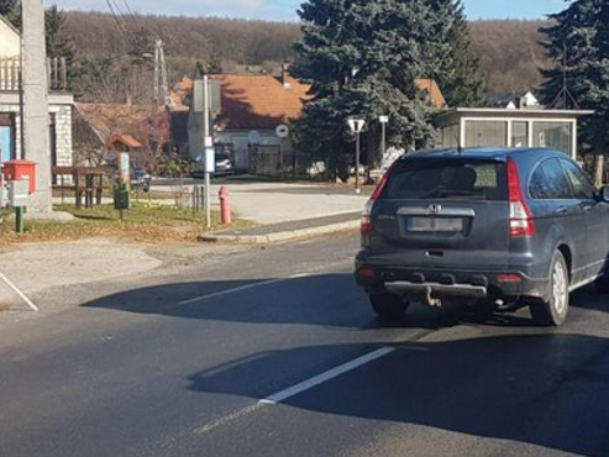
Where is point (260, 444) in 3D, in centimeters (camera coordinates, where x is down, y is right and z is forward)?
(126, -26, 648)

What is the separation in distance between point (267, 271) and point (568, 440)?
9863 millimetres

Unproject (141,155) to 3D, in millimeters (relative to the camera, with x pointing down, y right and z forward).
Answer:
(-3002, -6644, 45553)

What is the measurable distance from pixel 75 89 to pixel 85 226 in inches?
1648

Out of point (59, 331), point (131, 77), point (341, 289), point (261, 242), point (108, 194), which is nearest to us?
point (59, 331)

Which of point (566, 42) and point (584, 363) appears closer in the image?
point (584, 363)

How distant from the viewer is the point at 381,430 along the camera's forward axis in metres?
6.70

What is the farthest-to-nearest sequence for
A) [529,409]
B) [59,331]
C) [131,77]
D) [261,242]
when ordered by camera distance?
[131,77] > [261,242] > [59,331] > [529,409]

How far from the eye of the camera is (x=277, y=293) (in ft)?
43.4

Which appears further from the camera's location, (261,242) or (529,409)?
(261,242)

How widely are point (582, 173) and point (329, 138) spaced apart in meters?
37.6

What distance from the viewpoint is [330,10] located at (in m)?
49.1

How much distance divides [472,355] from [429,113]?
39.3 m

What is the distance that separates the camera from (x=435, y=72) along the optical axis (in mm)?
48736

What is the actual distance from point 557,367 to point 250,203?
2462 centimetres

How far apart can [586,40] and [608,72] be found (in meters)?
1.81

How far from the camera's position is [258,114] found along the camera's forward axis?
7784 centimetres

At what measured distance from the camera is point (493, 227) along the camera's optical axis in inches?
375

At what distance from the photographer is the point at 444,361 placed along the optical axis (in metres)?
8.72

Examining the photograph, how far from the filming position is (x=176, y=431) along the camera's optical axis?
6.86 metres

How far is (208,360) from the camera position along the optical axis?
9.18m

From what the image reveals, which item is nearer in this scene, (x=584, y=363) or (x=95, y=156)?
(x=584, y=363)

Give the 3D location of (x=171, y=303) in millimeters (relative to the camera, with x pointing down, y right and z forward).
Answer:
(863, -1537, 12860)
